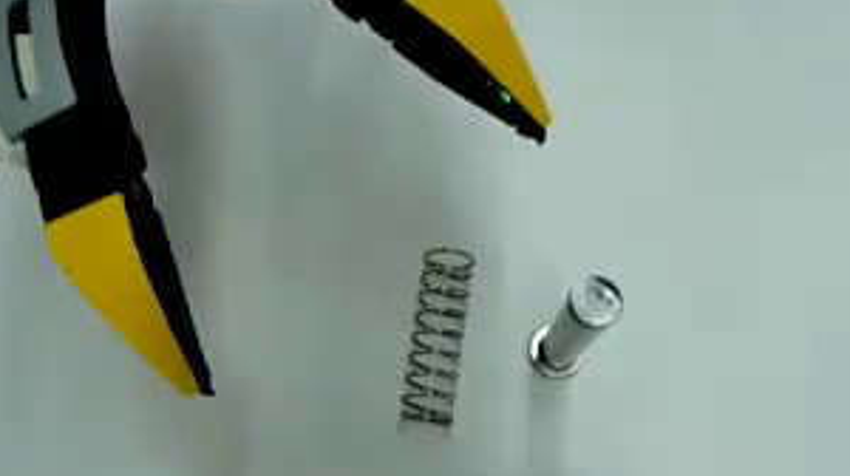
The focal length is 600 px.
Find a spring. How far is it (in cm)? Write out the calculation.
Location: (440, 321)
Opposite edges: (425, 424), (449, 247)
Apparent size = √((449 - 425)² + (424 - 247)²) = 179 px
Real size ≈ 5.6 cm
Distance = focal length · real size / apparent size = 600 · 5.6 / 179 = 18.8 cm
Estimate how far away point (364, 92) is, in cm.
21.5
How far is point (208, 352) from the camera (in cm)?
17.1
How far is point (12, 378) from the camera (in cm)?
15.8
